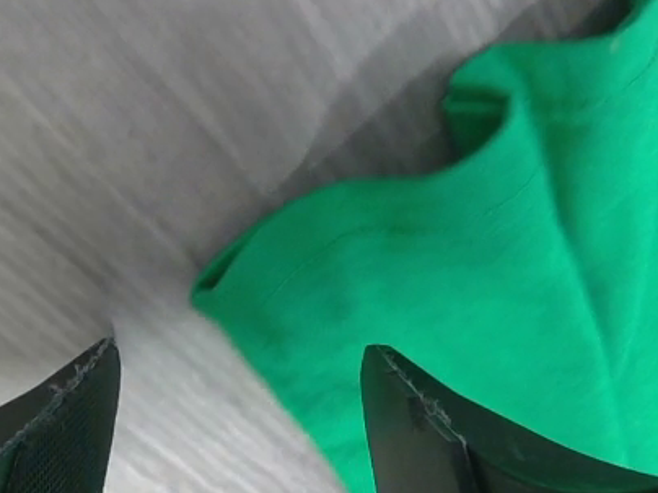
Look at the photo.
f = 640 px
Q1. How far into the scene is the point at 624,130, counting from the camera in centimetres? Number only.
A1. 15.3

Q2. How far into the scene is the point at 150,365, counting from the camera in centimetres? Number only.
A2. 15.1

Q3. How far into the scene is the point at 10,178, counting from the camera in centimetres? Number only.
A3. 12.4

Q4. How far into the scene is the point at 232,139, counting from the camera in centimetres? Number only.
A4. 13.8

Q5. How far into the scene is the point at 642,170, counting from the camera in centimetres? Number only.
A5. 16.3

Q6. How far into the scene is the point at 321,471, counting from the camera in centimetres? Number only.
A6. 18.4

Q7. Could you estimate how far the point at 320,207 is from the camera in centimetres? Number only.
A7. 14.5

